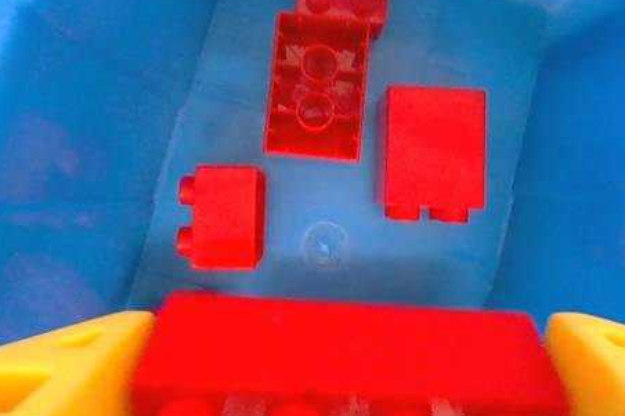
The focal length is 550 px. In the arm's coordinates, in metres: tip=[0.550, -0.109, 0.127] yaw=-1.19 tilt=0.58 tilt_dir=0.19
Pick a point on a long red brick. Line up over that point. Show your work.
Long red brick: at (347, 351)
Spot straight below the gripper: (349, 339)
Error right in the image ≈ -0.002 m
Error up in the image ≈ 0.001 m
Image right, in the arm's axes = (cos(yaw), sin(yaw)) = (cos(-1.19), sin(-1.19)) = (0.372, -0.928)
Image up, in the arm's axes = (-sin(yaw), cos(yaw)) = (0.928, 0.372)
Move = error right × image right + error up × image up = -0.002 × (0.372, -0.928) + 0.001 × (0.928, 0.372) = (0.000, 0.002) m
Target = tip + move = (0.550, -0.109) + (0.000, 0.002) = (0.550, -0.107) m
Distance to move = √(0.000² + 0.002²) = 0.002 m
Lined up before moving (within 0.02 m)? 0.002 < 0.02, so yes
